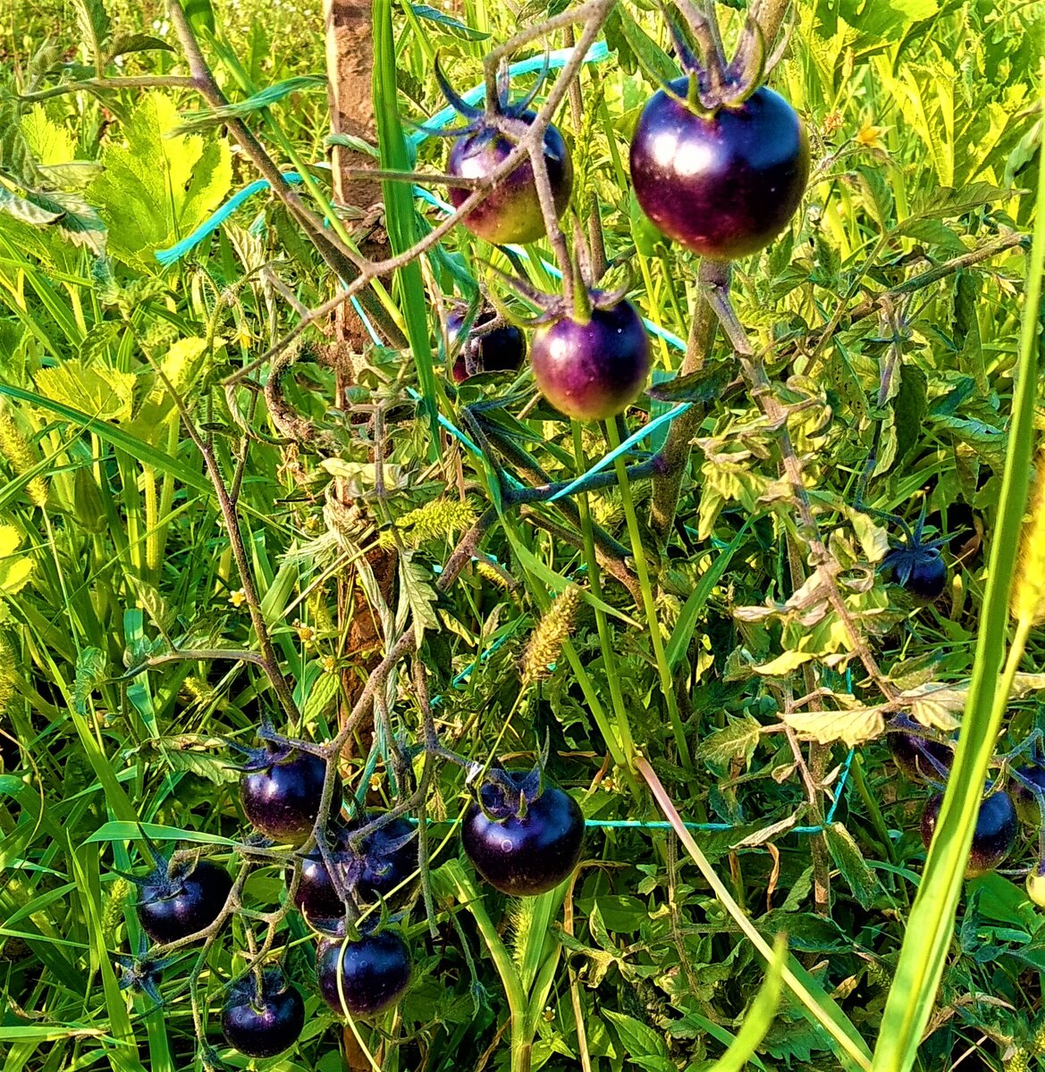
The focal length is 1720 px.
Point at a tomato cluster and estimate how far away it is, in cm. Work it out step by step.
Position in the image: (341, 883)
Opposite edges: (122, 958), (577, 806)
Span in pixels = √((577 - 122)² + (958 - 806)²) = 480 px
True span ≈ 16.8 cm
Depth = focal length · true span / span in pixels = 1720 · 16.8 / 480 = 60.2 cm
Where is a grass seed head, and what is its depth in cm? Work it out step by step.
Position in the image: (551, 636)
Opposite edges: (526, 684), (575, 585)
Span in pixels = √((575 - 526)² + (684 - 585)²) = 110 px
True span ≈ 3.7 cm
Depth = focal length · true span / span in pixels = 1720 · 3.7 / 110 = 57.9 cm
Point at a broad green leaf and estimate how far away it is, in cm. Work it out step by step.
Position in the image: (156, 181)
Opposite edges: (124, 261), (176, 111)
Span in pixels = √((176 - 124)² + (261 - 111)²) = 159 px
True span ≈ 6.1 cm
Depth = focal length · true span / span in pixels = 1720 · 6.1 / 159 = 66.0 cm
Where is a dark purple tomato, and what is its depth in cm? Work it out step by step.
Position in the image: (719, 171)
Opposite edges: (631, 161), (807, 180)
Span in pixels = √((807 - 631)² + (180 - 161)²) = 177 px
True span ≈ 4.7 cm
Depth = focal length · true span / span in pixels = 1720 · 4.7 / 177 = 45.7 cm
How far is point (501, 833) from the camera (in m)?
0.58
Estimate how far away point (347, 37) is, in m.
0.63
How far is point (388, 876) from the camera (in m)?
0.60
